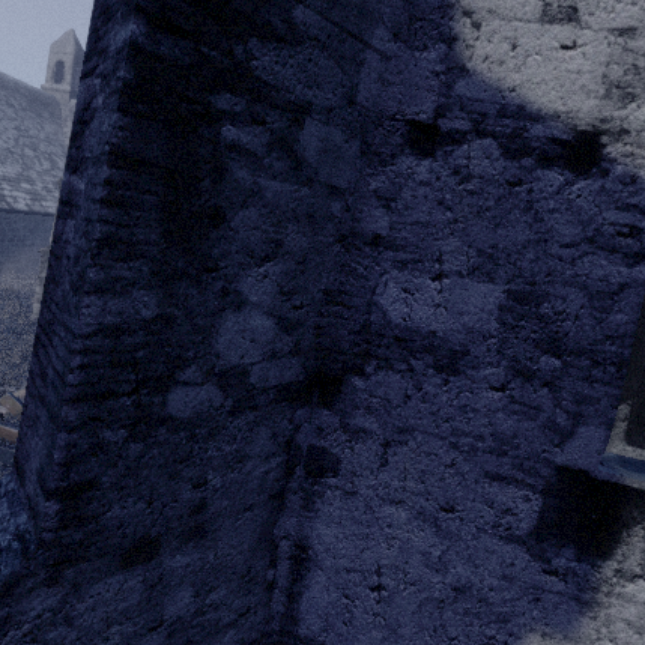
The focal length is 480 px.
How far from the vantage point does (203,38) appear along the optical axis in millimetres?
1782

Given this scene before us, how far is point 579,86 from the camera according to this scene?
8.01 ft

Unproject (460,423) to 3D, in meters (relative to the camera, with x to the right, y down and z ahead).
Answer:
(0.72, 0.52, 2.78)

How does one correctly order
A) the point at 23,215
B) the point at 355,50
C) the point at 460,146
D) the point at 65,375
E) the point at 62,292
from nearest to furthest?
the point at 65,375, the point at 62,292, the point at 355,50, the point at 460,146, the point at 23,215

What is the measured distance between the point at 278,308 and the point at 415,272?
78 centimetres

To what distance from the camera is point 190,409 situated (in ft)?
7.31

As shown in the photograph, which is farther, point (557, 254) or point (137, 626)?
point (557, 254)

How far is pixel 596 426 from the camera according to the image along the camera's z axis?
2.71 metres

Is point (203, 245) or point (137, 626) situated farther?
point (137, 626)

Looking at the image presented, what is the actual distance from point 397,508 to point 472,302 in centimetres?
122

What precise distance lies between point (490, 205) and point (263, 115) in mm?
1287

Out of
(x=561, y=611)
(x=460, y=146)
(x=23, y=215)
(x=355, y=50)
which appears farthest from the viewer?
(x=23, y=215)

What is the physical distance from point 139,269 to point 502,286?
1847mm

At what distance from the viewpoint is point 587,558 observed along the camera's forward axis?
2822 millimetres

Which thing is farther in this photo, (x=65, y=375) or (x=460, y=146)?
(x=460, y=146)

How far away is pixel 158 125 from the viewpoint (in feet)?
5.76

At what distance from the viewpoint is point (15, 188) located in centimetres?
1665

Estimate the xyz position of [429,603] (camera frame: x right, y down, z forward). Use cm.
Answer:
(56, 151, 296)

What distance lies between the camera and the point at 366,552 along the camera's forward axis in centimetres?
295

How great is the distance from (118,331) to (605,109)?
8.37 feet

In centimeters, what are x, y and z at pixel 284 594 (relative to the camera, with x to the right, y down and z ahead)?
(-24, 157, 305)

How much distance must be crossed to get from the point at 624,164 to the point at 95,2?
2.68m

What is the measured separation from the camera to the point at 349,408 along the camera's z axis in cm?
283
